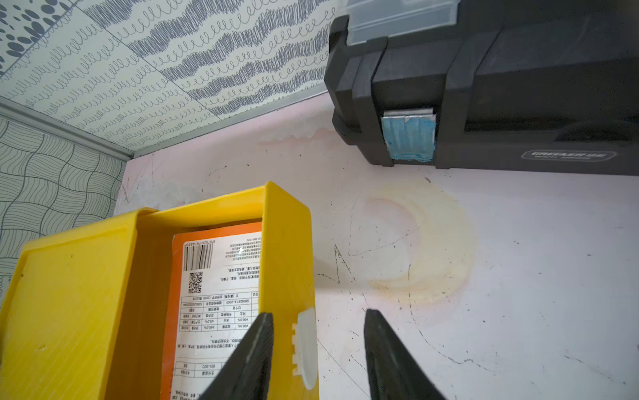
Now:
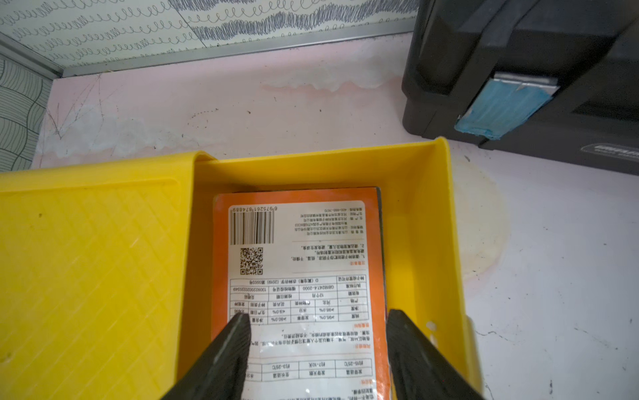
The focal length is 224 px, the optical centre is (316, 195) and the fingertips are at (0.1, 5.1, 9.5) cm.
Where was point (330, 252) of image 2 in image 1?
[247, 272]
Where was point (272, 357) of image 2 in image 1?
[203, 358]
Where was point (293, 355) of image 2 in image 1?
[217, 357]
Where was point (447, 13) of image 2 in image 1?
[328, 79]
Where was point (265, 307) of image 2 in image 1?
[200, 317]
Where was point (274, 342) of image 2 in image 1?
[204, 346]
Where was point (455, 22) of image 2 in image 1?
[333, 85]
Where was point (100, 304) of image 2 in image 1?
[85, 312]
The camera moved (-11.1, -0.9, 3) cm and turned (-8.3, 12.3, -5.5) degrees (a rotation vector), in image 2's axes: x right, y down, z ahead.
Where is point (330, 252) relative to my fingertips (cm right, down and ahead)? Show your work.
Same point in image 1: (247, 272)
Lens distortion: small
With the camera's turn undone = (247, 272) rotated by (8.3, -12.3, 5.5) degrees = (187, 233)
Parallax in x = 187 - 330 = -143 px
Pixels from centre = 187 - 316 = -129 px
Depth = (focal length * move right - pixels from centre * move ahead) / parallax = (224 * (-11.1) - (-129) * 3) / (-143) = (-2486.4 - (-387)) / (-143) = -2099.4 / (-143) = 14.7 cm
Right of the camera ≈ 0.9 cm
Down from the camera ≈ 3.5 cm
Offset = (right, down, depth) - fingertips = (0.9, 3.5, 14.7) - (0.1, 5.1, 9.5) = (0.8, -1.6, 5.2) cm
Between the fingers? no
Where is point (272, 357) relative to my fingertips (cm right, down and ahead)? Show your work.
Same point in image 1: (203, 358)
Lens distortion: small
With the camera's turn undone = (203, 358) rotated by (8.3, -12.3, 5.5) degrees = (134, 318)
Parallax in x = 134 - 272 = -138 px
Pixels from centre = 134 - 316 = -182 px
Depth = (focal length * move right - pixels from centre * move ahead) / parallax = (224 * (-11.1) - (-182) * 3) / (-138) = (-2486.4 - (-546)) / (-138) = -1940.4 / (-138) = 14.1 cm
Right of the camera ≈ -2.8 cm
Down from the camera ≈ 9.5 cm
Offset = (right, down, depth) - fingertips = (-2.8, 9.5, 14.1) - (0.1, 5.1, 9.5) = (-2.9, 4.4, 4.6) cm
Between the fingers? no
